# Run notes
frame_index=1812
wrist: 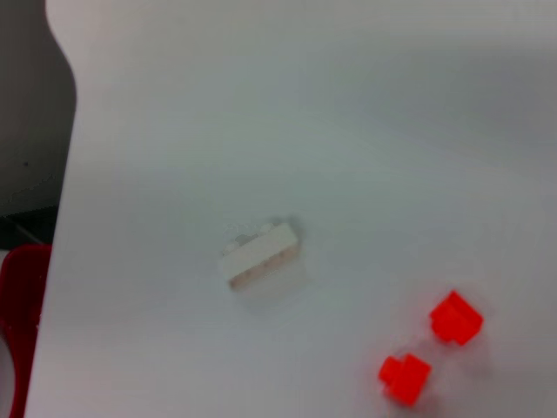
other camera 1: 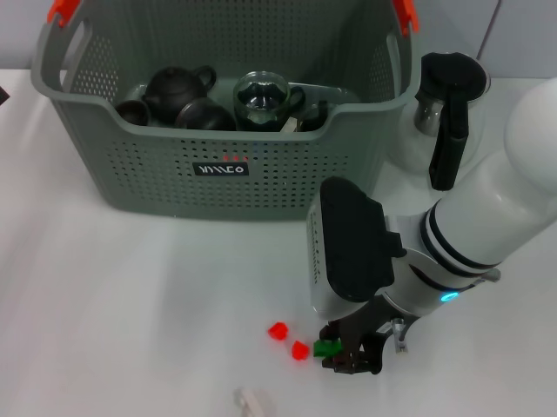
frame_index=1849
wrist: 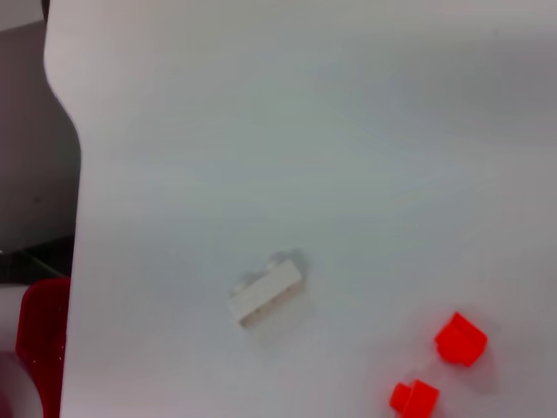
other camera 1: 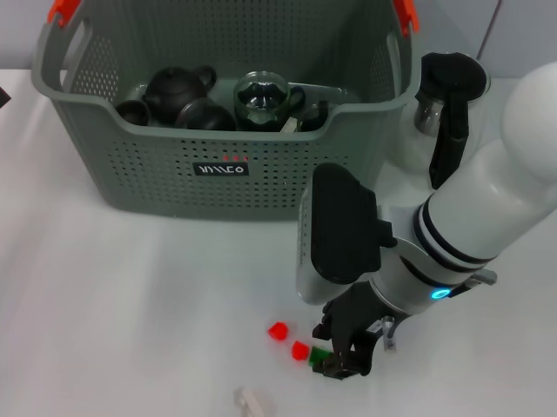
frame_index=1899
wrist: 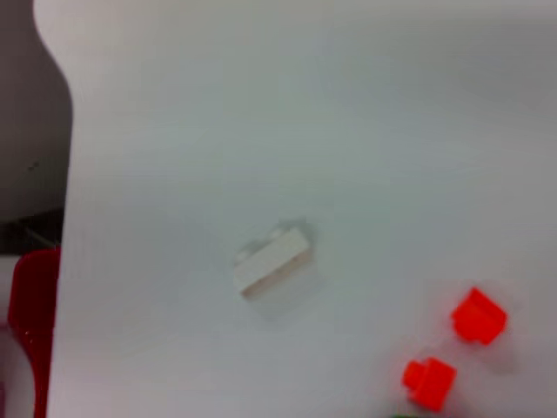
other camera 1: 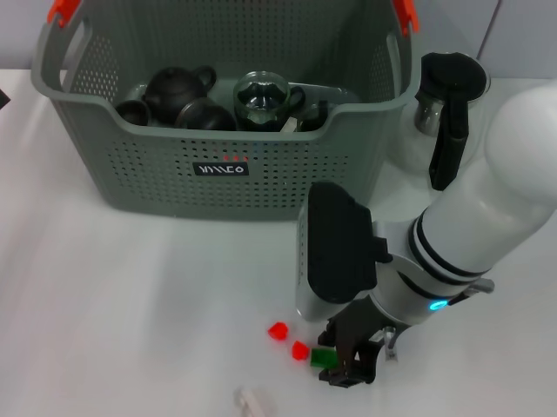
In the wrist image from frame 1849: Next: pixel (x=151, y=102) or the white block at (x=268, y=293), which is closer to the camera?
white block at (x=268, y=293)
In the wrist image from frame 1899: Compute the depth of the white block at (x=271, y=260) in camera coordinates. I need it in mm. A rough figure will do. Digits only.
205
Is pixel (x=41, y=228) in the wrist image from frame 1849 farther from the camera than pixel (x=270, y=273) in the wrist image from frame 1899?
Yes.
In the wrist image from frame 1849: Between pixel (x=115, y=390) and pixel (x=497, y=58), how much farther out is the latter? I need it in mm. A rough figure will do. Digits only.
41
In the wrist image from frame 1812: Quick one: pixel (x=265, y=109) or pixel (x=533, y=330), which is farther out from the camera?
pixel (x=265, y=109)
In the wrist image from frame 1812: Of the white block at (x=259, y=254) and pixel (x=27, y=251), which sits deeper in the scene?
pixel (x=27, y=251)
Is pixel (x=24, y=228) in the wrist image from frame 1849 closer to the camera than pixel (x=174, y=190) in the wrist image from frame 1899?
No.
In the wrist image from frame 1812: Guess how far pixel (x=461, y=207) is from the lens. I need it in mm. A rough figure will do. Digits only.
220
